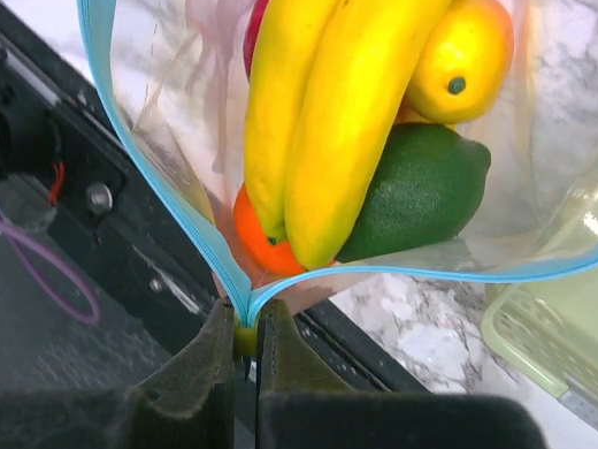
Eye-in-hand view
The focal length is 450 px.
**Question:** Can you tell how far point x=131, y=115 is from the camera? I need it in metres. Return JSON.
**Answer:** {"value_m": 0.410}

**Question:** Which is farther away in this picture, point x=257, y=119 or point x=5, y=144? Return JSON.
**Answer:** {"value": "point x=5, y=144"}

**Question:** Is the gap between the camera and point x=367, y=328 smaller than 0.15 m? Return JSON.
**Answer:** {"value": false}

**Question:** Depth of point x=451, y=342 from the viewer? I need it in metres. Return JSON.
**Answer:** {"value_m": 0.364}

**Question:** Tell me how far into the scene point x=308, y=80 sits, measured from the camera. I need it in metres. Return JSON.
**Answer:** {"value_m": 0.177}

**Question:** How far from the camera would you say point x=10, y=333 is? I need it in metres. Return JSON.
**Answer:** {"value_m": 0.500}

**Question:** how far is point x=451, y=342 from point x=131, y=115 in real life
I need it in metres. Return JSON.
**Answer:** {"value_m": 0.341}

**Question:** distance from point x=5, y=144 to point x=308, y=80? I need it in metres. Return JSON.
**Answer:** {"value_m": 0.309}

